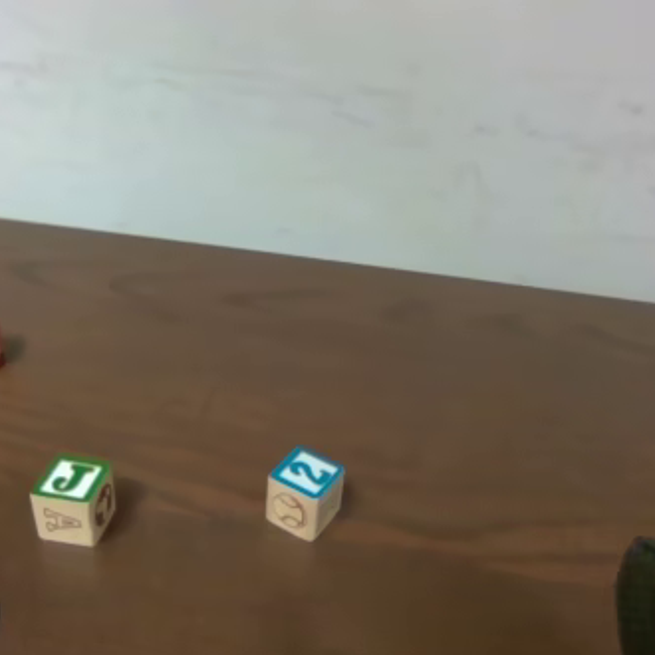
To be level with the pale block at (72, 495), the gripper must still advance 17.6 cm.
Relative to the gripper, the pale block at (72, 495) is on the left.
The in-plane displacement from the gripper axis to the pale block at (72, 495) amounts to 10.6 cm to the left and 11.5 cm down.
